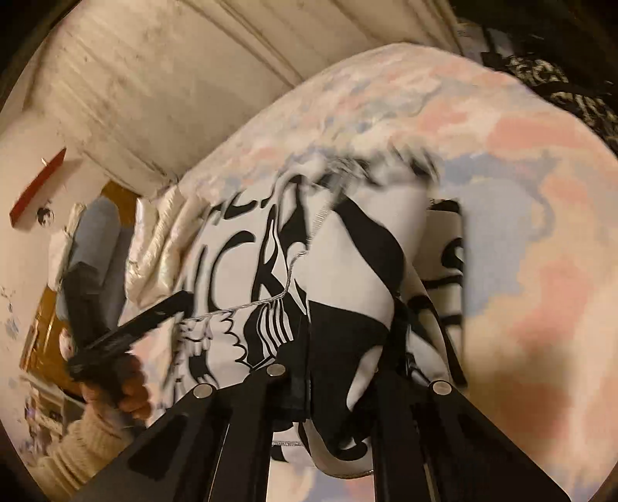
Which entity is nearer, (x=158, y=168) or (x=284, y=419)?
(x=284, y=419)

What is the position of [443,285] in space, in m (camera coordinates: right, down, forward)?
(0.098, 0.016, 0.163)

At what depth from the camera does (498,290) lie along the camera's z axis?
0.135 m

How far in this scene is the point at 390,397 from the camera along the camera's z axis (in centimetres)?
6.5

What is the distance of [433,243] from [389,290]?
0.407 feet

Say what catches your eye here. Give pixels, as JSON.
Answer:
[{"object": "garment", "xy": [348, 251]}]

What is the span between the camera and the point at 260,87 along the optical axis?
1.088 m

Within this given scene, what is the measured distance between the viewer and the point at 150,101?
1.020m

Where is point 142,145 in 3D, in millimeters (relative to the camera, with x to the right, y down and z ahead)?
(-1322, -920, 1292)

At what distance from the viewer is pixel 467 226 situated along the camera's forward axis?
0.171 metres

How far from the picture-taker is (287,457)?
0.161m

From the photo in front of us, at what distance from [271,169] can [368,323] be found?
434 mm

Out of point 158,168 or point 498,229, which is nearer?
point 498,229

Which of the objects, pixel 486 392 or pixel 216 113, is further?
pixel 216 113

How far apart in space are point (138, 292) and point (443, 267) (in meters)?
0.636

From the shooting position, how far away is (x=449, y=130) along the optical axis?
0.224 metres

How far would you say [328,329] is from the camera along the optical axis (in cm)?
8.3

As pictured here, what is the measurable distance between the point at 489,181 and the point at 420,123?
14.6cm
